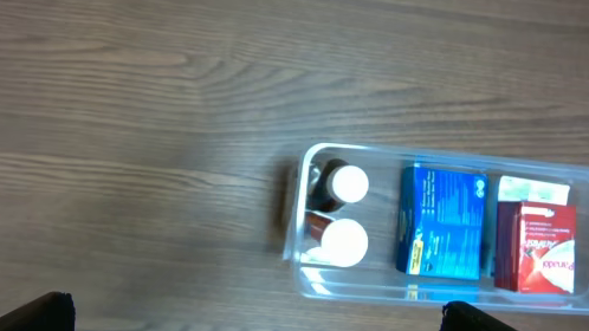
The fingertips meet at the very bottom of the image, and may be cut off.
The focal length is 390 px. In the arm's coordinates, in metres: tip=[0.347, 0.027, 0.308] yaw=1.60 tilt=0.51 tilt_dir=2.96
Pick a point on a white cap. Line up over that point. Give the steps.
White cap: pixel (347, 179)
Spot straight below the gripper: (221, 222)
Gap right in the picture ≈ 0.095 m
Gap up in the picture ≈ 0.042 m
Picture right, in the arm's axes = (cos(yaw), sin(yaw)) = (cos(1.60), sin(1.60)) = (-0.029, 1.000)
Picture up, in the arm's axes = (-sin(yaw), cos(yaw)) = (-1.000, -0.029)
Move = gap right · picture right + gap up · picture up = 0.095 · (-0.029, 1.000) + 0.042 · (-1.000, -0.029) = (-0.045, 0.094) m
Goal = tip + move = (0.347, 0.027) + (-0.045, 0.094) = (0.302, 0.121) m
Distance to move = √((-0.045)² + 0.094²) = 0.104 m
Lined up to begin with (within 0.02 m)? 0.104 ≥ 0.02, so no
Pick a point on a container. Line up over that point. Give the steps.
Container: pixel (379, 274)
Spot straight below the gripper: (221, 222)
Gap right in the picture ≈ 0.173 m
Gap up in the picture ≈ -0.058 m
Picture right, in the arm's axes = (cos(yaw), sin(yaw)) = (cos(1.60), sin(1.60)) = (-0.029, 1.000)
Picture up, in the arm's axes = (-sin(yaw), cos(yaw)) = (-1.000, -0.029)
Move = gap right · picture right + gap up · picture up = 0.173 · (-0.029, 1.000) + (-0.058) · (-1.000, -0.029) = (0.053, 0.175) m
Goal = tip + move = (0.347, 0.027) + (0.053, 0.175) = (0.400, 0.202) m
Distance to move = √(0.053² + 0.175²) = 0.183 m
Lined up to begin with (within 0.02 m)? 0.183 ≥ 0.02, so no
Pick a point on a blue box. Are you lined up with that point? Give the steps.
Blue box: pixel (441, 208)
Spot straight below the gripper: (221, 222)
Gap right in the picture ≈ 0.225 m
Gap up in the picture ≈ 0.016 m
Picture right, in the arm's axes = (cos(yaw), sin(yaw)) = (cos(1.60), sin(1.60)) = (-0.029, 1.000)
Picture up, in the arm's axes = (-sin(yaw), cos(yaw)) = (-1.000, -0.029)
Move = gap right · picture right + gap up · picture up = 0.225 · (-0.029, 1.000) + 0.016 · (-1.000, -0.029) = (-0.023, 0.225) m
Goal = tip + move = (0.347, 0.027) + (-0.023, 0.225) = (0.324, 0.252) m
Distance to move = √((-0.023)² + 0.225²) = 0.226 m
Lined up (within 0.02 m)? 0.226 ≥ 0.02, so no
